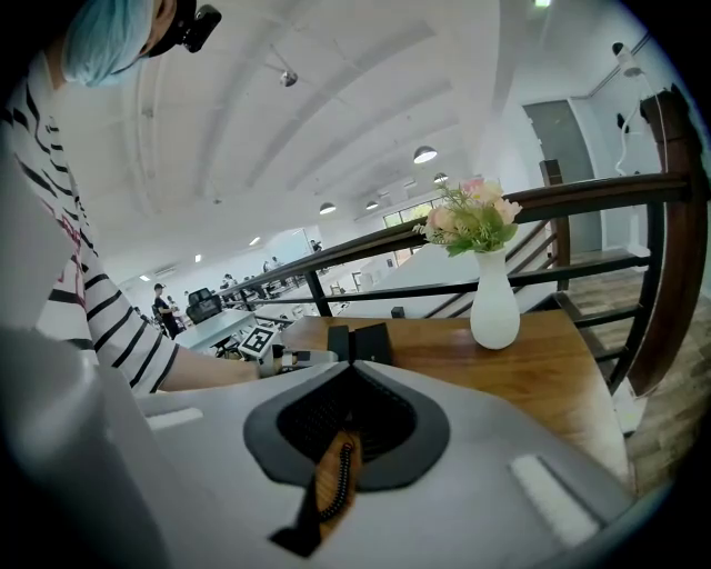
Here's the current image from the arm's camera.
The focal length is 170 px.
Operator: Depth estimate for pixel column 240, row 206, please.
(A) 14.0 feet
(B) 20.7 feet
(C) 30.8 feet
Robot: (A)
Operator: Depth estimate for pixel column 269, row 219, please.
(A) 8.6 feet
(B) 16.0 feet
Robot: (B)
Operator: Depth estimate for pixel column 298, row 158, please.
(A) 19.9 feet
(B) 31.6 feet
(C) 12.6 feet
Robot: (C)
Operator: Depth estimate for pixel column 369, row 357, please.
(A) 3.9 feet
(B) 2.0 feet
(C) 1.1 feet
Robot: (C)
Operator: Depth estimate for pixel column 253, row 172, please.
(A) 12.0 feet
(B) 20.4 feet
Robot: (A)
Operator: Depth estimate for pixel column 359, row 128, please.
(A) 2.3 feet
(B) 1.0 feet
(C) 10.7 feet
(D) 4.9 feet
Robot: (C)
